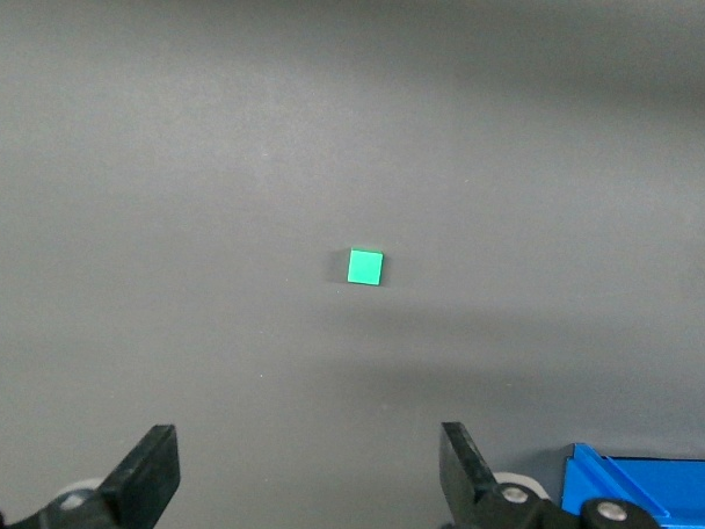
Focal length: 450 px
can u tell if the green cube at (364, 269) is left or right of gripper Right.
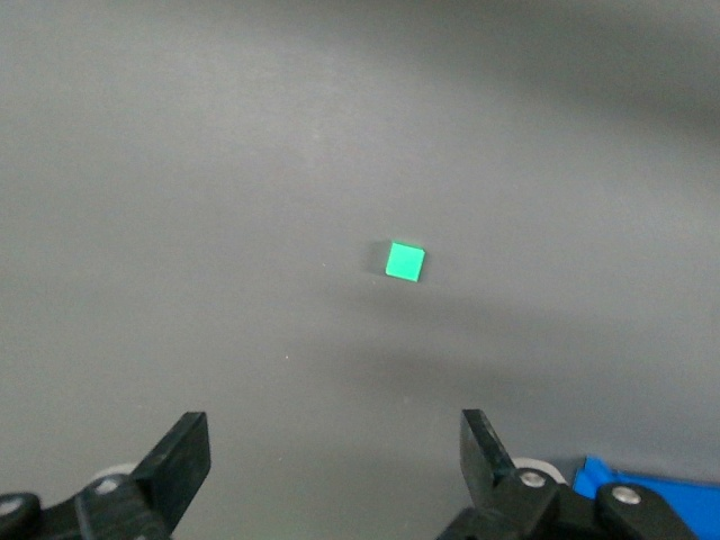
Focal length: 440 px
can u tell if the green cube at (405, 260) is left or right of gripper Right.
